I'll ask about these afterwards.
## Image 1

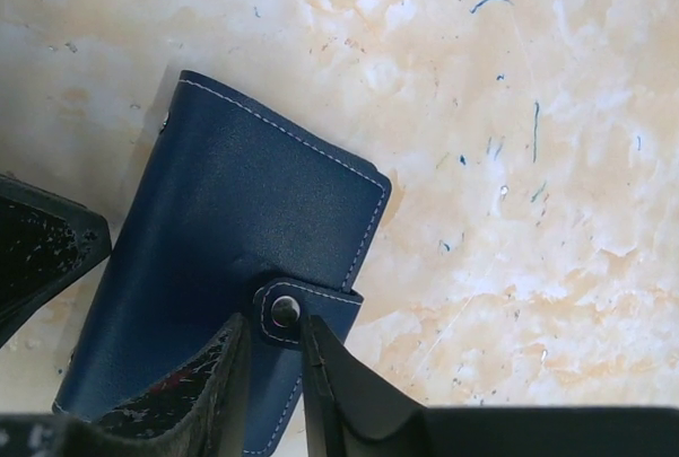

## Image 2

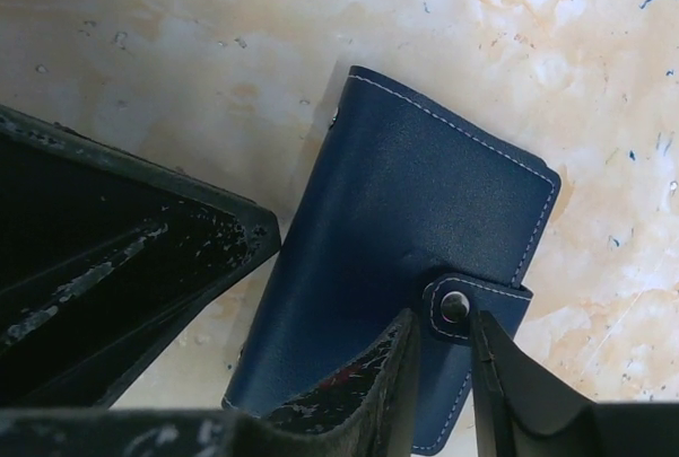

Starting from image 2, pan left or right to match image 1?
right
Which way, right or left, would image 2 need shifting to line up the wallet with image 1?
left
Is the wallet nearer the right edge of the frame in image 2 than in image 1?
yes
